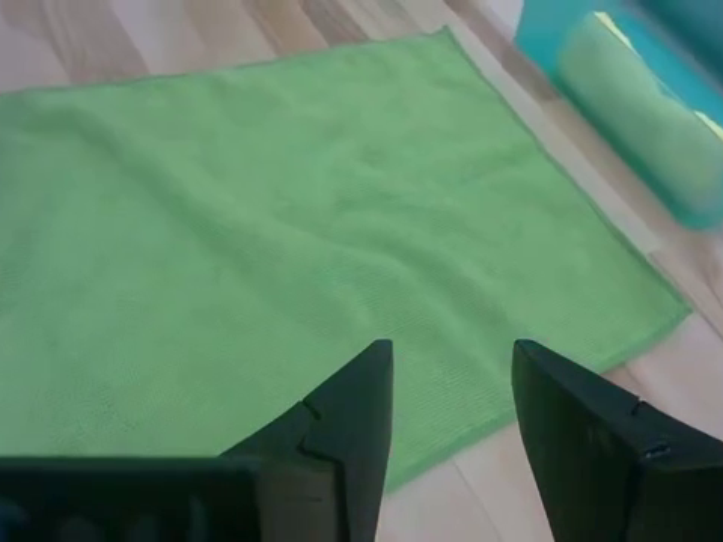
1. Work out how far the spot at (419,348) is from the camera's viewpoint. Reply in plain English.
In this image, the depth of the spot at (419,348) is roughly 26.8 cm.
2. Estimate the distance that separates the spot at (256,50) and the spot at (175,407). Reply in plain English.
As the crow flies, the spot at (256,50) to the spot at (175,407) is 26.4 cm.
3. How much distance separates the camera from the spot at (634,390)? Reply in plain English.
The z-distance from the camera to the spot at (634,390) is 27.3 cm.
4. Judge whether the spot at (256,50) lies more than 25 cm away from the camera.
yes
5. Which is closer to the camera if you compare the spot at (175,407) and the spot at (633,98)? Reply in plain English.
The nearer to the camera, of the spot at (175,407) and the spot at (633,98), is the spot at (175,407).
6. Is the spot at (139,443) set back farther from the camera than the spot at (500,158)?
no
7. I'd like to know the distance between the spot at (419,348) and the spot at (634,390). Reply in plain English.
Measured point to point, the spot at (419,348) and the spot at (634,390) are 13.2 cm apart.
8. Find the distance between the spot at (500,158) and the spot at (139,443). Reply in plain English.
The vector from the spot at (500,158) to the spot at (139,443) has a length of 28.6 cm.
